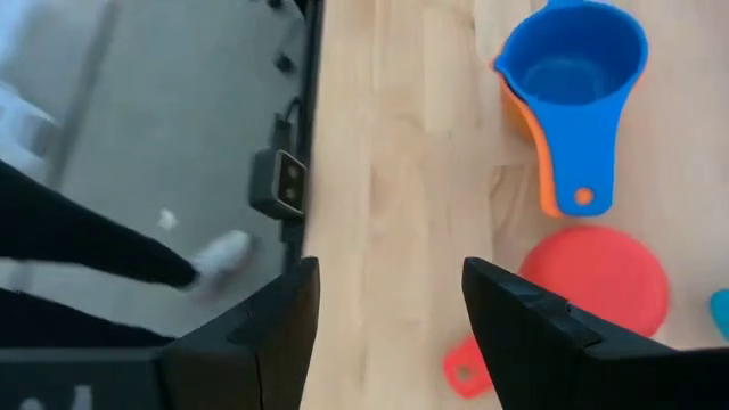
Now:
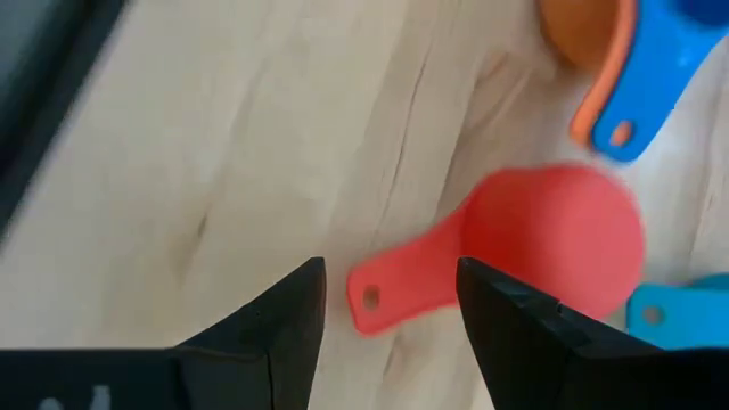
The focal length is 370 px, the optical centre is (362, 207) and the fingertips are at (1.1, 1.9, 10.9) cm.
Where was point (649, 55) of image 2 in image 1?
[566, 142]
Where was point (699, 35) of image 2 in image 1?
[598, 109]
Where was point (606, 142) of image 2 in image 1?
[573, 207]
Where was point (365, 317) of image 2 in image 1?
[462, 386]
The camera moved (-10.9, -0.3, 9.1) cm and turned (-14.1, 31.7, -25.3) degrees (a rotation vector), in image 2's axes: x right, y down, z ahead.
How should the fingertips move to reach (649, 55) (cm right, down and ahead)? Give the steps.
Match in image 1: (566, 142)
Lens distortion: small
Corrected for the turn = (566, 142) rotated by (14.1, -31.7, 25.3) degrees = (379, 104)
Parallax in x = 379 - 649 = -270 px
Pixels from centre = 379 - 362 = 17 px
Depth = (focal length * move right - pixels from centre * move ahead) / parallax = (370 * (-10.9) - 17 * 9.1) / (-270) = (-4033 - 154.7) / (-270) = -4187.7 / (-270) = 15.5 cm
Right of the camera ~ 12.2 cm
Down from the camera ~ -6.5 cm
Offset = (right, down, depth) - fingertips = (12.2, -6.5, 15.5) - (1.1, 1.9, 10.9) = (11.1, -8.4, 4.6) cm
Between the fingers? no
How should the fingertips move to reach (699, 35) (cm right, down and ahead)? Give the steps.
Match in image 1: (598, 109)
Lens distortion: small
Corrected for the turn = (598, 109) rotated by (14.1, -31.7, 25.3) degrees = (413, 92)
Parallax in x = 413 - 699 = -286 px
Pixels from centre = 413 - 362 = 51 px
Depth = (focal length * move right - pixels from centre * move ahead) / parallax = (370 * (-10.9) - 51 * 9.1) / (-286) = (-4033 - 464.1) / (-286) = -4497.1 / (-286) = 15.7 cm
Right of the camera ~ 14.5 cm
Down from the camera ~ -7.4 cm
Offset = (right, down, depth) - fingertips = (14.5, -7.4, 15.7) - (1.1, 1.9, 10.9) = (13.4, -9.3, 4.8) cm
Between the fingers? no
